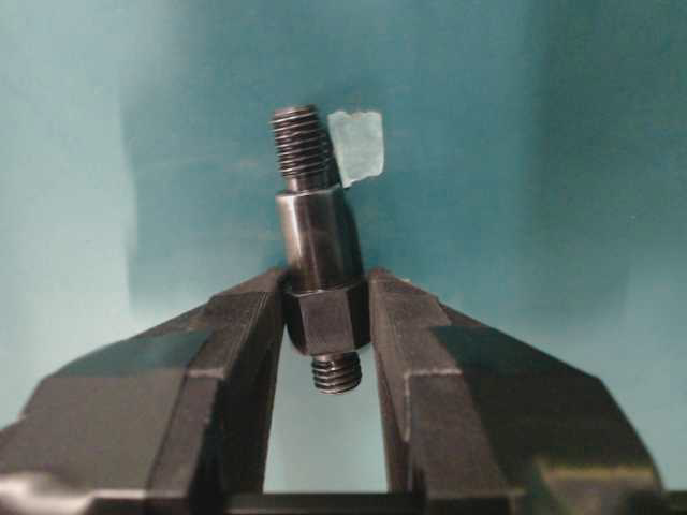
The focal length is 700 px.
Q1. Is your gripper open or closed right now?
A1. It is closed around a part.

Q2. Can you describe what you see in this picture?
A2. Two dark gripper jaws are on either side of a dark metal part with threaded ends, above a blue-green surface with a small pale patch on it.

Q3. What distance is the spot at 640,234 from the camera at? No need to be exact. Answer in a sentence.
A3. The camera sees the spot at 640,234 at a depth of 0.16 m.

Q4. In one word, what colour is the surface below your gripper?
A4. Teal

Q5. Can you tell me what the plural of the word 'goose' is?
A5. The plural of 'goose' is 'geese'.

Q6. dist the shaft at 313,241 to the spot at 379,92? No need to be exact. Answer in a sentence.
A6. The shaft at 313,241 and the spot at 379,92 are 0.04 m apart.

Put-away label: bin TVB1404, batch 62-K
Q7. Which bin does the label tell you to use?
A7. Bin TVB1404

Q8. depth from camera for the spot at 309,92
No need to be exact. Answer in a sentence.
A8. In camera coordinates, the spot at 309,92 has a depth of 0.15 m.

